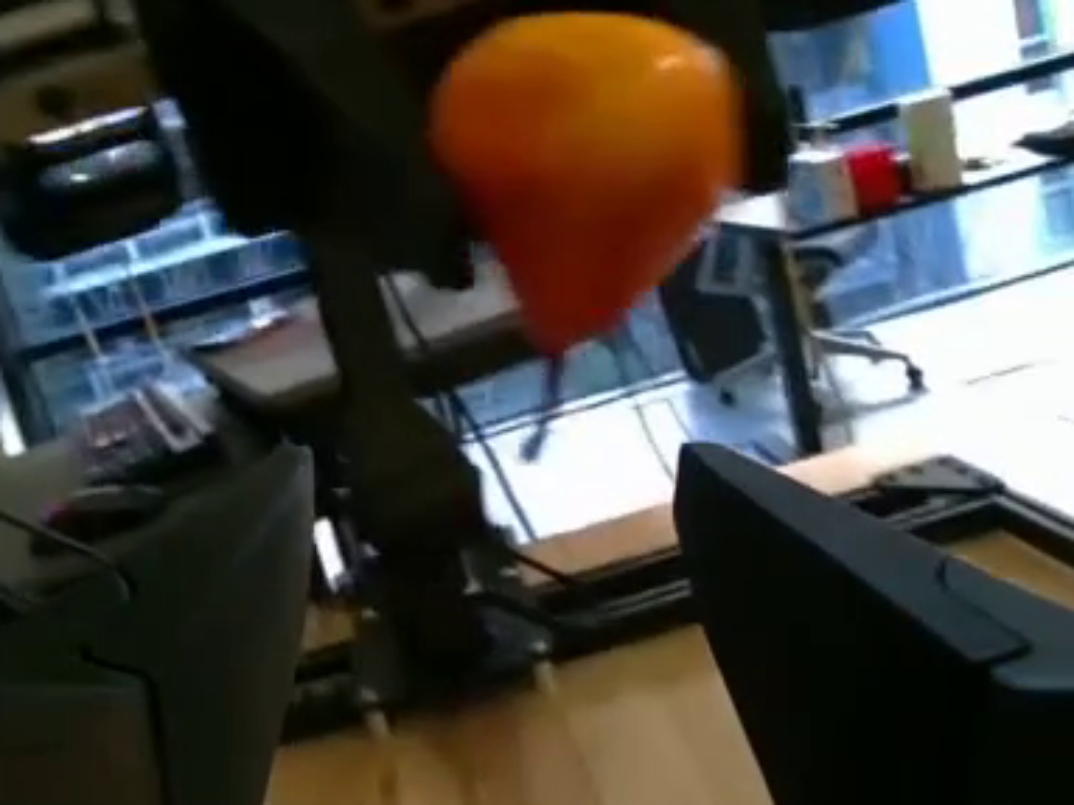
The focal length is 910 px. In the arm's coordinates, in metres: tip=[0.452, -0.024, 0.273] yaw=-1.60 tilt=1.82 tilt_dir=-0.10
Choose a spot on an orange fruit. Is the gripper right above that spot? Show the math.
Orange fruit: at (584, 99)
Going straight down, the gripper lands at: (511, 472)
Error right in the picture: about 0.016 m
Error up in the picture: about -0.017 m (as if seen from straight overhead; perspective puts the point's pixel above the landing spot)
Picture right, in the arm's axes = (cos(yaw), sin(yaw)) = (cos(-1.60), sin(-1.60)) = (-0.029, -1.000)
Picture up, in the arm's axes = (-sin(yaw), cos(yaw)) = (1.000, -0.029)
Move = error right * picture right + error up * picture up = 0.016 * (-0.029, -1.000) + (-0.017) * (1.000, -0.029) = (-0.017, -0.016) m
Target = tip + move = (0.452, -0.024) + (-0.017, -0.016) = (0.435, -0.040) m
Distance to move = sqrt((-0.017)^2 + (-0.016)^2) = 0.023 m
Lined up (within 0.02 m)? 0.023 >= 0.02, so no
